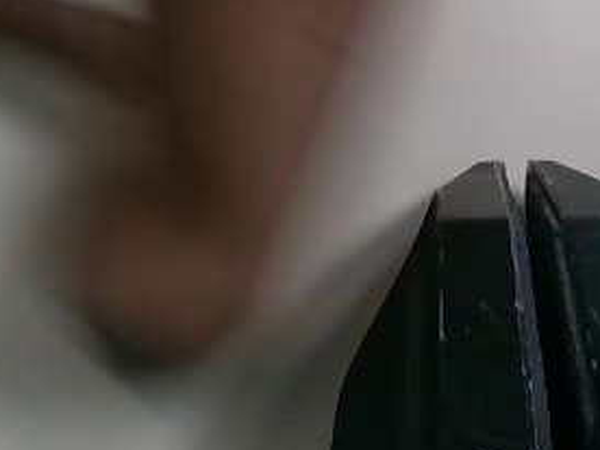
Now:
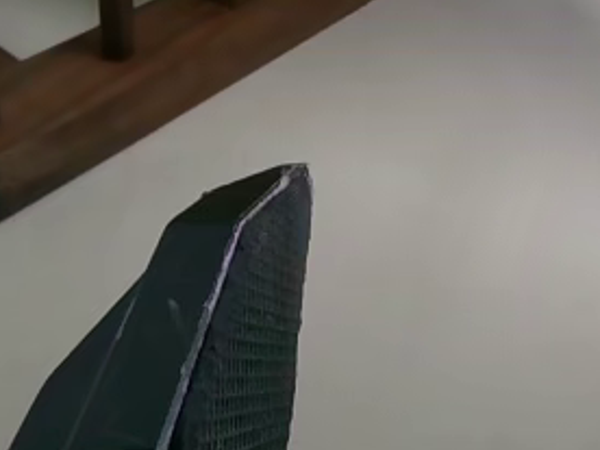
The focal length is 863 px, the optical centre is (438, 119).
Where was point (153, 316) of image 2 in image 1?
on the gripper
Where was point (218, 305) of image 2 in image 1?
on the gripper
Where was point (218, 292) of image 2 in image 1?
on the gripper
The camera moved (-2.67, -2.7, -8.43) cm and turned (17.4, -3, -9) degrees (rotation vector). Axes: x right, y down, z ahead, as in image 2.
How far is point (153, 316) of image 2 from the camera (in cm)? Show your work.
Same point in image 1: it moves with the camera, so can't triangulate
Depth by eye: about 6.8 cm
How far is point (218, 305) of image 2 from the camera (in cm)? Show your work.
Same point in image 1: it moves with the camera, so can't triangulate
Depth by eye: about 7.0 cm
